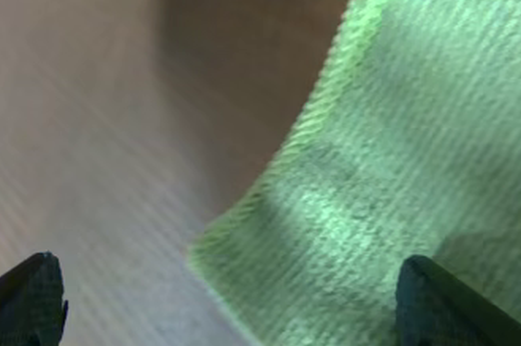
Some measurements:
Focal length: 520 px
Query: Alignment to the lime-green cloth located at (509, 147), two components please: lateral and vertical.
Result: Correction is 57 mm right and 21 mm up.
Query: How much reach is still needed along the approach axis to get level with the lime-green cloth?
Result: Looks like 19 mm.
